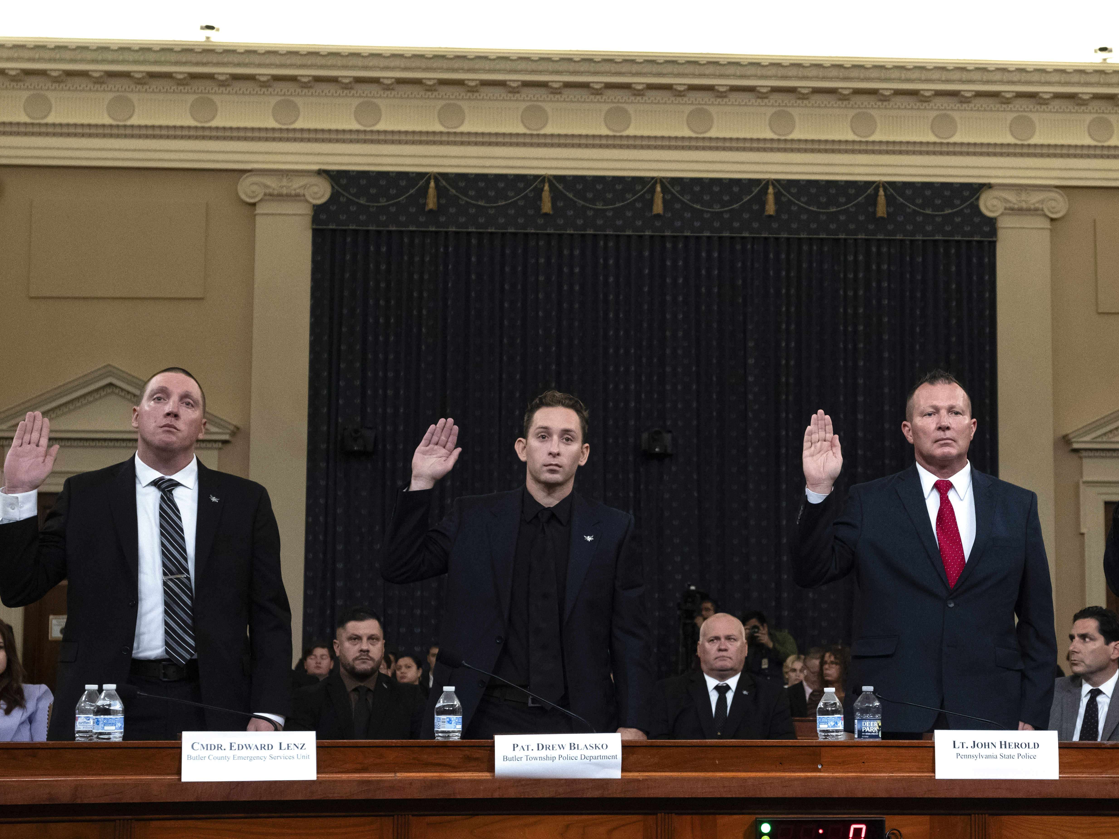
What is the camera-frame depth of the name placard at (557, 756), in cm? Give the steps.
Opposite edges: (494, 755), (621, 755)
True span parallel to the image plane ≈ 22.7 cm
Span in pixels = 621 - 494 = 127 px
Focal length ≈ 1490 px
Distance from the camera = focal length * true span / span in pixels = 1490 * 22.7 / 127 = 266.3 cm
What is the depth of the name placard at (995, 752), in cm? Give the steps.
Opposite edges: (934, 754), (1058, 754)
True span parallel to the image plane ≈ 22.6 cm
Span in pixels = 1058 - 934 = 124 px
Distance from the camera = focal length * true span / span in pixels = 1490 * 22.6 / 124 = 271.6 cm
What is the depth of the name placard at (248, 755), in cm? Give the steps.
Opposite edges: (181, 755), (316, 755)
True span parallel to the image plane ≈ 23.9 cm
Span in pixels = 316 - 181 = 135 px
Distance from the camera = focal length * true span / span in pixels = 1490 * 23.9 / 135 = 263.8 cm
